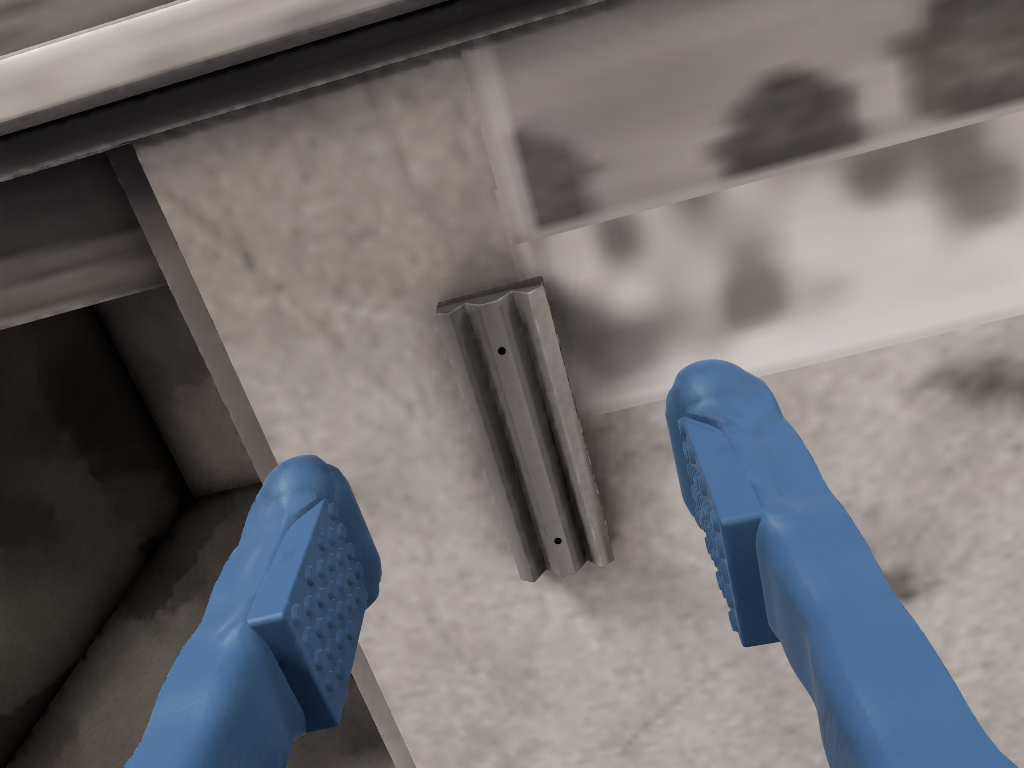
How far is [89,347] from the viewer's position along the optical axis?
2.554 ft

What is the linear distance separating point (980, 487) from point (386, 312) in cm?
16.4

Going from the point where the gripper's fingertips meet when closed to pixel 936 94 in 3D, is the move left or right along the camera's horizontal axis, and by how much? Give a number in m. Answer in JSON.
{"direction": "right", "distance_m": 0.091}

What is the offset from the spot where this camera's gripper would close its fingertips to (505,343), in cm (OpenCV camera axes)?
(-0.2, -2.7, 4.1)

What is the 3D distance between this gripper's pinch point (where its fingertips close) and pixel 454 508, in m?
0.076

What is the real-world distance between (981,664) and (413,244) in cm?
21.0

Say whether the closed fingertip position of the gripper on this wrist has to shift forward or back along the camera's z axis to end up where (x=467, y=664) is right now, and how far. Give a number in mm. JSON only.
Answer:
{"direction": "forward", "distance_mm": 96}

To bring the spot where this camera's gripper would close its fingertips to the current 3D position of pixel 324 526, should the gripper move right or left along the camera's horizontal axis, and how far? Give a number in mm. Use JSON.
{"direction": "left", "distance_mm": 31}

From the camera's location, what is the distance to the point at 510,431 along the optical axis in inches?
7.39

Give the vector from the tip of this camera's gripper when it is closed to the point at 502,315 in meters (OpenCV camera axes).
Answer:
(-0.003, -0.034, 0.038)

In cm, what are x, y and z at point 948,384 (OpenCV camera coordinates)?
(11.0, 0.0, 19.2)

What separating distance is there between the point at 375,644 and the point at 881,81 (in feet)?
0.648

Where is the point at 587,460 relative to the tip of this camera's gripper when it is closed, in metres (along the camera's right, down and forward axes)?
(0.018, 0.001, 0.056)

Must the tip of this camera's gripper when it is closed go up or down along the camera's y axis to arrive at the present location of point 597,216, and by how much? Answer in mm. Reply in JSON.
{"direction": "up", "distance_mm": 56}

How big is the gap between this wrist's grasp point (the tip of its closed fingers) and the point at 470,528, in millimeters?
79

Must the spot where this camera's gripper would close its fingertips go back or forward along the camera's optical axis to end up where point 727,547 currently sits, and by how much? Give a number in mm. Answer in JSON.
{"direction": "back", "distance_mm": 39}

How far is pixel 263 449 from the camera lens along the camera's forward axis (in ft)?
0.786

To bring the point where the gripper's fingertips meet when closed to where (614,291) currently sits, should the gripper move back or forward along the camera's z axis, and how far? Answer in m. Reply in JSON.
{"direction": "forward", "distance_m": 0.047}

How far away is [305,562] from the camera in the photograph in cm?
11.1

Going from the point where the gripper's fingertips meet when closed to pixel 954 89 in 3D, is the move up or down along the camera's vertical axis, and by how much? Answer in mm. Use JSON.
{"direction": "up", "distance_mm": 81}
